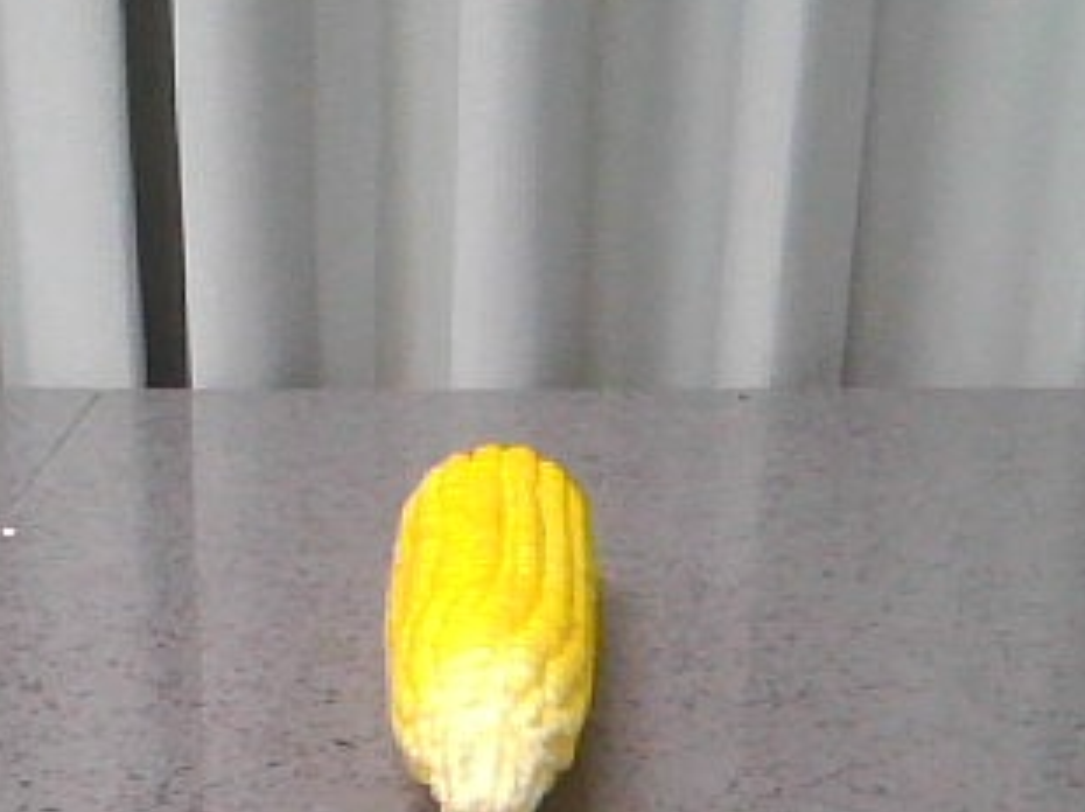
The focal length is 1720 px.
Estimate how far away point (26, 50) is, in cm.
70.4
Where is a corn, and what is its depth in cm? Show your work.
Location: (495, 586)
Endpoints: (390, 642), (596, 642)
Span in pixels = 596 - 390 = 206 px
Real span ≈ 4.5 cm
Distance from the camera = focal length · real span / span in pixels = 1720 · 4.5 / 206 = 37.6 cm
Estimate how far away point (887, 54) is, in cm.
68.2
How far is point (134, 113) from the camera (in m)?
0.72
